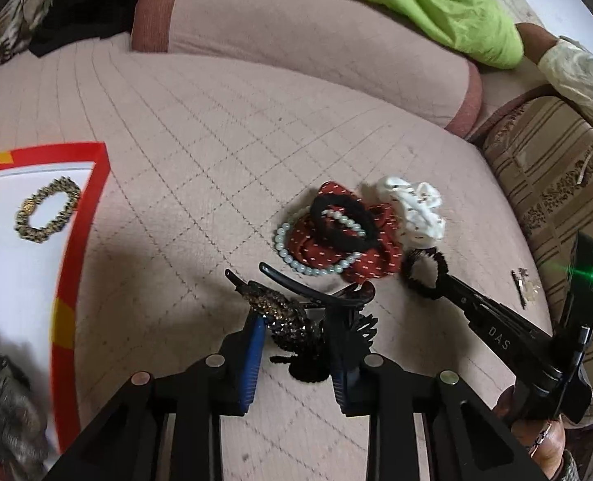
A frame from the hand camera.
range to point (327,147) (inches)	10.2
farthest of point (378,185) and point (239,446)	point (378,185)
point (308,457) z distance from camera (inches)	4.5
